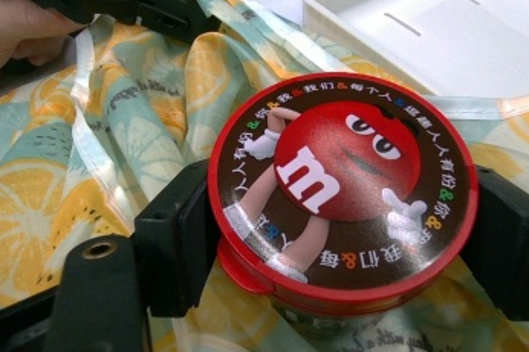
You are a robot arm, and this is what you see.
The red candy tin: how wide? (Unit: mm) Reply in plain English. The red candy tin is roughly 62 millimetres across.
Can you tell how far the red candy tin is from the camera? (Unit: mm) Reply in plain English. The camera sees the red candy tin at a depth of 78 millimetres.
